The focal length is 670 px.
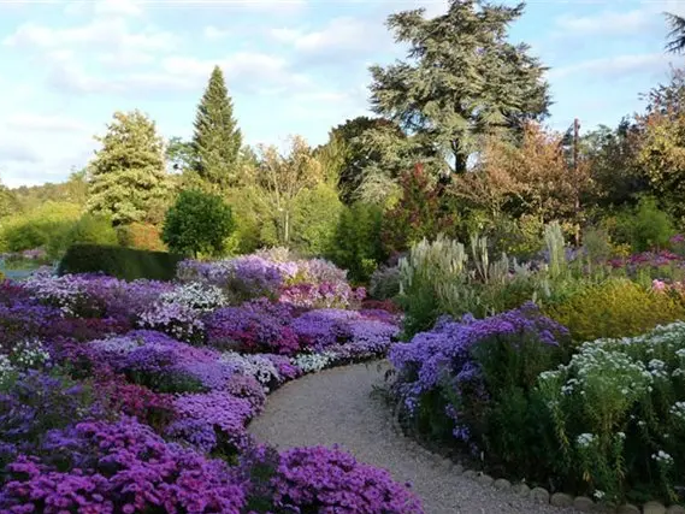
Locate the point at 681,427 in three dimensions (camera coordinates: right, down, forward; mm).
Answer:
(2070, 1043, 4121)

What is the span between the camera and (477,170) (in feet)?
77.6

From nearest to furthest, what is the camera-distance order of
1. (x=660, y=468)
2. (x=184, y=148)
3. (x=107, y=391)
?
(x=660, y=468), (x=107, y=391), (x=184, y=148)

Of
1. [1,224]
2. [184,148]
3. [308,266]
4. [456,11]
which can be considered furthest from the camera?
[184,148]

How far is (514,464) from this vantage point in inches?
186

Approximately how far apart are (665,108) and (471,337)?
18.0 m

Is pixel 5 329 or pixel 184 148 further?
pixel 184 148

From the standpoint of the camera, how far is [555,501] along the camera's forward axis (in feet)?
14.1

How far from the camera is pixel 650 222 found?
16519 mm

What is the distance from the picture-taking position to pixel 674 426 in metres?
4.20

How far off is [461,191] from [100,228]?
46.1 ft

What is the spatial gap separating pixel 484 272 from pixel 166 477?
587 cm

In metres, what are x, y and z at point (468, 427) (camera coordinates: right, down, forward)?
(0.96, 1.29, 5.08)

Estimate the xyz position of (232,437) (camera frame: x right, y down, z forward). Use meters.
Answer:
(-0.88, 1.45, 5.35)

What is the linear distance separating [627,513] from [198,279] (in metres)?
9.47

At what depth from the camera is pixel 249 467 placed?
134 inches

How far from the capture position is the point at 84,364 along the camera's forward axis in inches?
244

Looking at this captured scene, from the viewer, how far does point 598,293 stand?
702 centimetres

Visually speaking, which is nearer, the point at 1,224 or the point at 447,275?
the point at 447,275

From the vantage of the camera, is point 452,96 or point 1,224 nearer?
point 452,96

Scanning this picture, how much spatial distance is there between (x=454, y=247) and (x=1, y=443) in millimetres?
5745

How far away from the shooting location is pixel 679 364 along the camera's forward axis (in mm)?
4793

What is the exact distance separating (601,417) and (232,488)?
2.44 meters
